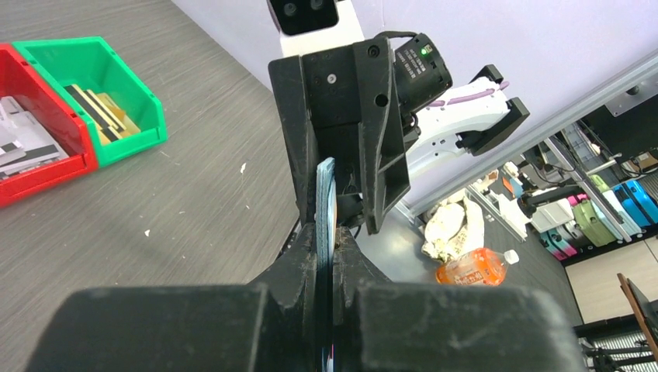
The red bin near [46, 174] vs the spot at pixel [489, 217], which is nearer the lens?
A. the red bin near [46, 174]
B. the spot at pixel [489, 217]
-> A
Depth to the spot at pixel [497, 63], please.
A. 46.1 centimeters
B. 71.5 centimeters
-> B
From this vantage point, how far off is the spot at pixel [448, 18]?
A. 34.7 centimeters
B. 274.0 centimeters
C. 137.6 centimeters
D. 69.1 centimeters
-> D
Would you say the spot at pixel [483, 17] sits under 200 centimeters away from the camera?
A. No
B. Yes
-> B
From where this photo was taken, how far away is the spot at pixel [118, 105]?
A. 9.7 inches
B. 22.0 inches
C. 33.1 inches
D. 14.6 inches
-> B
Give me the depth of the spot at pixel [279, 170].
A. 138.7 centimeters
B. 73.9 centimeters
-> B
